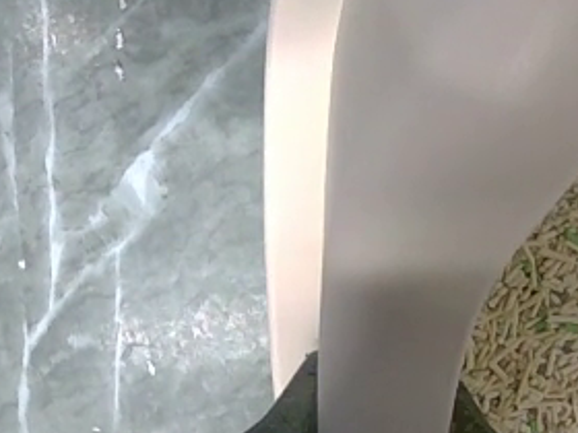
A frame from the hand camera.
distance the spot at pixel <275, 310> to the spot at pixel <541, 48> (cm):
18
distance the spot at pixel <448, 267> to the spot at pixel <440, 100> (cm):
2
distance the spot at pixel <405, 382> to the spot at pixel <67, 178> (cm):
18
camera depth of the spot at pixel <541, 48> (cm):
8
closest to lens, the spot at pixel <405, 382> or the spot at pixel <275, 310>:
spot at pixel <405, 382>
